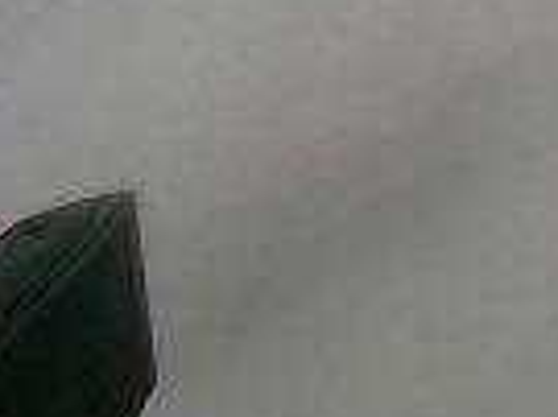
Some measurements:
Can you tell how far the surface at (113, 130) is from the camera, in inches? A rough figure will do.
Approximately 7 in

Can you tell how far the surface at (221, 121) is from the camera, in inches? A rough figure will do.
Approximately 7 in

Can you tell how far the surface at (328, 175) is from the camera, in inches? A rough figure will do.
Approximately 7 in

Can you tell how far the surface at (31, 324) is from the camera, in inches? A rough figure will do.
Approximately 3 in

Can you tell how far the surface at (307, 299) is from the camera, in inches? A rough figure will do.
Approximately 7 in

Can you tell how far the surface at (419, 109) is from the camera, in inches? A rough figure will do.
Approximately 7 in

